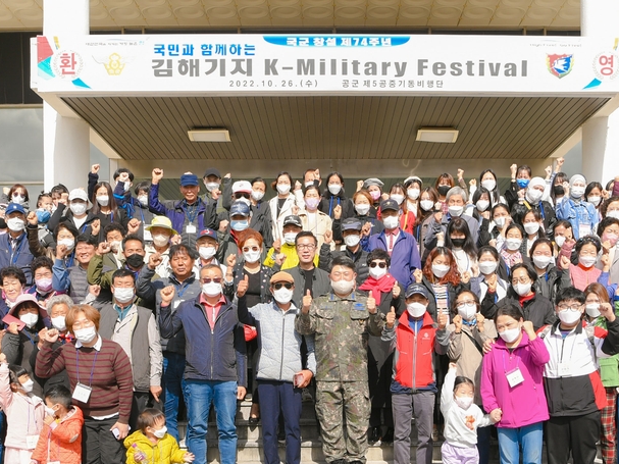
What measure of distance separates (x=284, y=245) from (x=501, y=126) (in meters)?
7.65

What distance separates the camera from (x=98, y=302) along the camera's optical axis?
7.67 m

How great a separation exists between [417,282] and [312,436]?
187 centimetres

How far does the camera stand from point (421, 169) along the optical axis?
18423mm

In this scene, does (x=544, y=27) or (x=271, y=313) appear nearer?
(x=271, y=313)

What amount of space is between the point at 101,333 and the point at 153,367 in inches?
23.8

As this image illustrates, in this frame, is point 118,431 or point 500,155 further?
point 500,155

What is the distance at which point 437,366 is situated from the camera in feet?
24.9

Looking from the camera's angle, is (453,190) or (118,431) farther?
(453,190)

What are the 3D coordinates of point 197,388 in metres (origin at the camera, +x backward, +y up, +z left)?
(-7.06, -1.38, 0.99)

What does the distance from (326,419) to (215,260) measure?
206 cm

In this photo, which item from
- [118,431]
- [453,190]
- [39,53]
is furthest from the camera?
[39,53]

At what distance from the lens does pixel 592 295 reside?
7009 mm

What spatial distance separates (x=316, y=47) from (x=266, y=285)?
6193 millimetres

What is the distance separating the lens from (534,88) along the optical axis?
41.1ft

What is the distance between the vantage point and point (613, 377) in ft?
23.0

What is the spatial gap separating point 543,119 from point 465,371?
836cm

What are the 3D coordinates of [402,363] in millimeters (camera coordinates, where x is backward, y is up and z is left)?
(-7163, -1188, -839)

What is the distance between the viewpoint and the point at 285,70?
1268 centimetres

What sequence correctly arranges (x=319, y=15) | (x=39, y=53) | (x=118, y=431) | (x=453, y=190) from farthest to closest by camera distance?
(x=319, y=15) > (x=39, y=53) > (x=453, y=190) > (x=118, y=431)

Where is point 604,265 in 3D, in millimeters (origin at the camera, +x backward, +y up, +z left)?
(-8155, -346, -3034)

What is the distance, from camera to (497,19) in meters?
17.6

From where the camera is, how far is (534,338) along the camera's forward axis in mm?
6824
